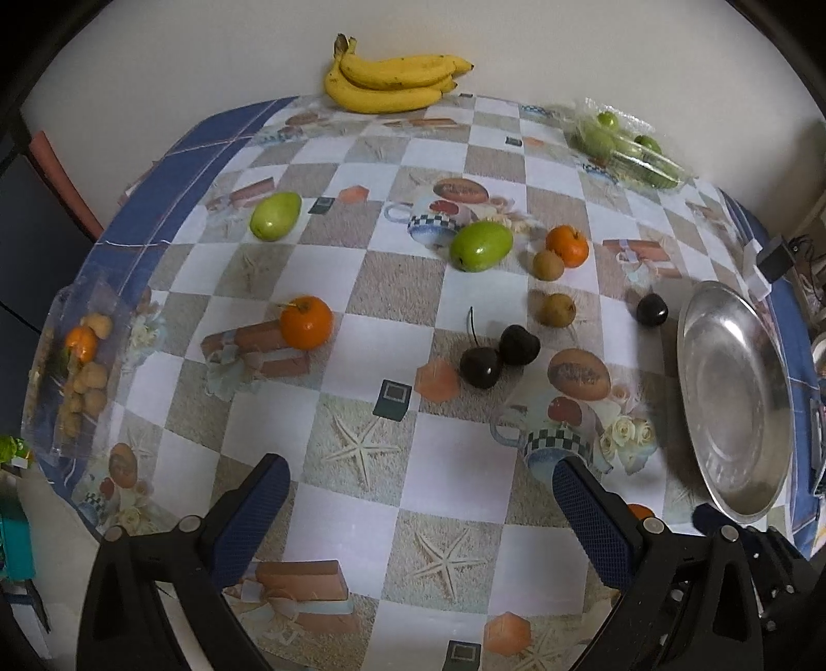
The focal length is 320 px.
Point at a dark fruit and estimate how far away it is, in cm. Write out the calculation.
Location: (520, 346)
Opposite edges: (498, 345), (540, 345)
Size in the image = 540 - 498 = 42 px
True size ~ 2.8 cm
Depth = focal length * true size / size in the image = 320 * 2.8 / 42 = 21.3 cm
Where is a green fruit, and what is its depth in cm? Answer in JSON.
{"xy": [483, 243], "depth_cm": 21.2}
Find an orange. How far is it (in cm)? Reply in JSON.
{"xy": [308, 318], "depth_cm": 19.3}
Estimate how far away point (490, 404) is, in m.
0.20
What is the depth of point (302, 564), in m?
0.16
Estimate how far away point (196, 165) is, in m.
0.33
